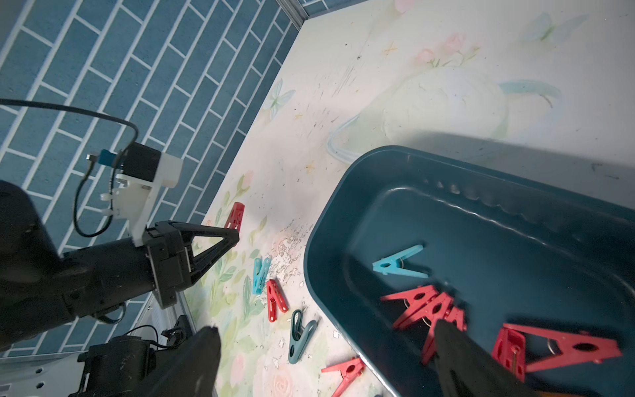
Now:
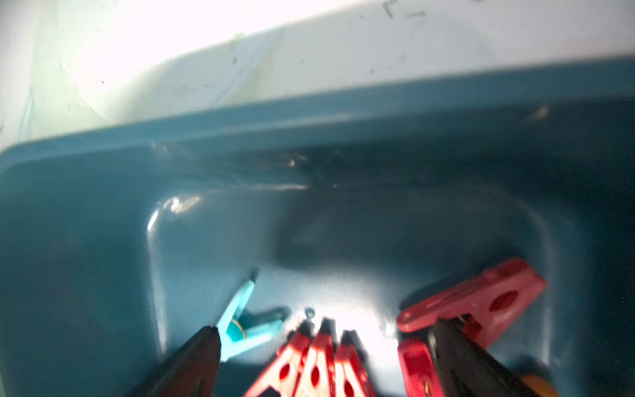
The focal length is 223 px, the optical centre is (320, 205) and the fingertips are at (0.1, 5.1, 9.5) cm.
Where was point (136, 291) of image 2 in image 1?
[360, 217]
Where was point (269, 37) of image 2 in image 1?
[508, 147]
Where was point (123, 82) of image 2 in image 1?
[410, 131]
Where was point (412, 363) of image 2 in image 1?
[511, 336]
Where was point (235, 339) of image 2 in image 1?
[398, 266]
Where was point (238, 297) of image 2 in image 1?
[409, 250]
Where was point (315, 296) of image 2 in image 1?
[454, 274]
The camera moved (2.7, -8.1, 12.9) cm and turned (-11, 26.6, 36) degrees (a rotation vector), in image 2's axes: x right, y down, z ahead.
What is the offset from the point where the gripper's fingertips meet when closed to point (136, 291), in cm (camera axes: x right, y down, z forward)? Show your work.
Match in image 1: (360, 217)
Lens distortion: small
Without the rotation = (360, 217) rotated by (11, -26.6, -36) degrees = (246, 182)
Shift in x = 246 - 136 = 110 px
Pixels from centre = 246 - 320 = -74 px
Depth = (focal length * move right - pixels from centre * move ahead) / shift = (223 * 2.7 - (-74) * 12.9) / 110 = (602.1 - (-954.6)) / 110 = 1556.7 / 110 = 14.2 cm
Right of the camera: about -11.8 cm
Down from the camera: about 5.1 cm
From the fingertips = (right, down, depth) - fingertips = (-11.8, 5.1, 14.2) - (0.1, 5.1, 9.5) = (-11.9, 0.0, 4.7) cm
Is that point where the fingertips would close? no
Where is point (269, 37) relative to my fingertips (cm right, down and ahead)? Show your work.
Match in image 1: (508, 147)
Lens distortion: small, but non-square pixels can throw off triangulation
Estimated depth: about 11.6 cm
Right of the camera: about -2.7 cm
Down from the camera: about -8.2 cm
From the fingertips = (right, down, depth) - fingertips = (-2.7, -8.2, 11.6) - (0.1, 5.1, 9.5) = (-2.8, -13.3, 2.1) cm
Is that point where the fingertips would close? no
